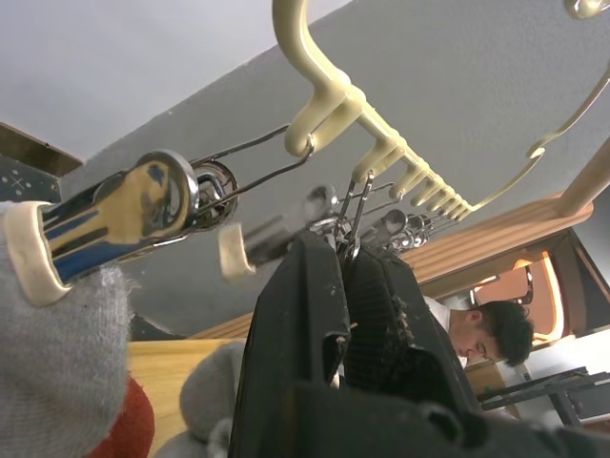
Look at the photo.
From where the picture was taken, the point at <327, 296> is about sixty-six millimetres away.
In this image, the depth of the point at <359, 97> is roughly one hundred millimetres.
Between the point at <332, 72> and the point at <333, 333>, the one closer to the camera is the point at <333, 333>.
